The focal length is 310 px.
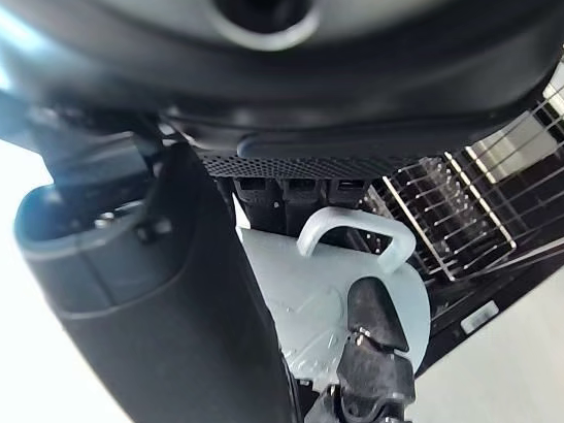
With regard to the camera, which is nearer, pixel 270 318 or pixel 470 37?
pixel 470 37

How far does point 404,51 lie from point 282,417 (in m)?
0.09

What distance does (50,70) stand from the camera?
0.04 meters

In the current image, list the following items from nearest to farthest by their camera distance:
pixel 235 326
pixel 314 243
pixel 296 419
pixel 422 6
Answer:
pixel 422 6
pixel 235 326
pixel 296 419
pixel 314 243

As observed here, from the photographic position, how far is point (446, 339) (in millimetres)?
322

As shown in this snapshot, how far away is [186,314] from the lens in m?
0.05

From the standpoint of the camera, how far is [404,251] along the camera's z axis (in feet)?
0.46

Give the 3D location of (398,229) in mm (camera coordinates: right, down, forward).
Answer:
(52, 8, 137)

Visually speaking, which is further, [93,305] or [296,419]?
[296,419]

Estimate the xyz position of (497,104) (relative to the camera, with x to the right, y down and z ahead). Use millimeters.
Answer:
(37, -18, 54)

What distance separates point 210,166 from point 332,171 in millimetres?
31

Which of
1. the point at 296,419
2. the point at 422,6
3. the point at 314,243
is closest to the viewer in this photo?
the point at 422,6

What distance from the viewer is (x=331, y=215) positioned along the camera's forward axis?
0.425 ft

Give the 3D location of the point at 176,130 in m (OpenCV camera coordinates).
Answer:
(-0.018, -0.014, 0.055)

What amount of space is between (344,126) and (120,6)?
3.6 centimetres

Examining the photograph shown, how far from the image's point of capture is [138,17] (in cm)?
3.9

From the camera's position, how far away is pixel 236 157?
0.07 metres

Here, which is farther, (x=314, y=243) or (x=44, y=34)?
(x=314, y=243)

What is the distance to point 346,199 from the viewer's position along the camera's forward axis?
12.6 centimetres

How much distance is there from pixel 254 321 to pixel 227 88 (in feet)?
0.16

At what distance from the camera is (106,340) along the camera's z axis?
50 mm

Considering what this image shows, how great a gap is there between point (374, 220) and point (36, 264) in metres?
0.12
